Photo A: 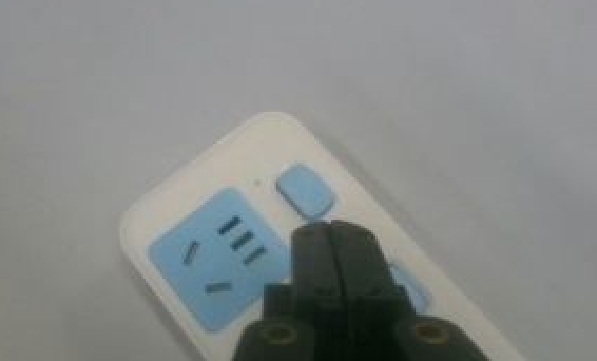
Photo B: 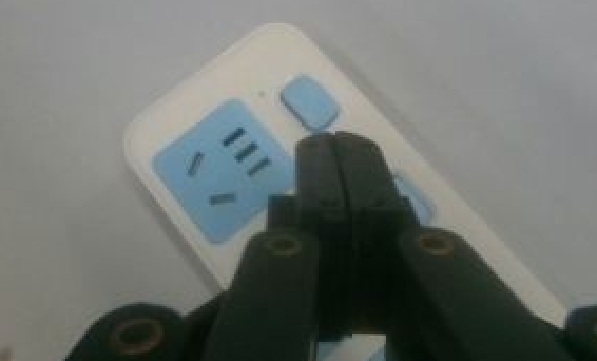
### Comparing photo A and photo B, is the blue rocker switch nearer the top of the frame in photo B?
yes

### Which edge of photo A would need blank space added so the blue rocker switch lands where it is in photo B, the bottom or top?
bottom

